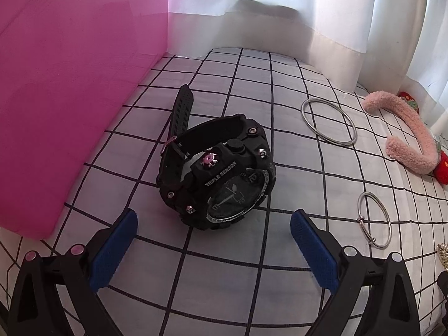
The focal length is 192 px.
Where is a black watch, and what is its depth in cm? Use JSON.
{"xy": [217, 179], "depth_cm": 7.7}
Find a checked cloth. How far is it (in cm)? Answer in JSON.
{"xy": [245, 275], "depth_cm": 9.5}
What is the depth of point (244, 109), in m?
0.182
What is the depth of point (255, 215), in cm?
11.9
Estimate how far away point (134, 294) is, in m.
0.083
